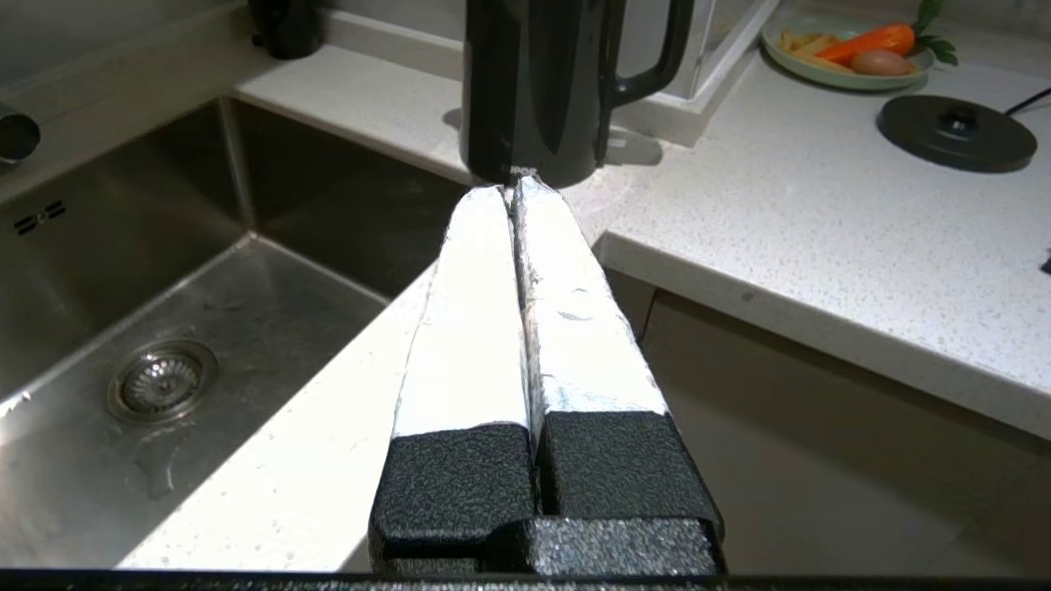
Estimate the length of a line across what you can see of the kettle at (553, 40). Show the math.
Actual span ≈ 18.8 cm
Opposite edges: (464, 44), (686, 35)
Span in the image = √((686 - 464)² + (44 - 35)²) = 222 px
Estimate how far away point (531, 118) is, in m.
0.561
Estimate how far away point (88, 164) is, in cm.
62.4
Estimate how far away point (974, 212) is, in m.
0.584
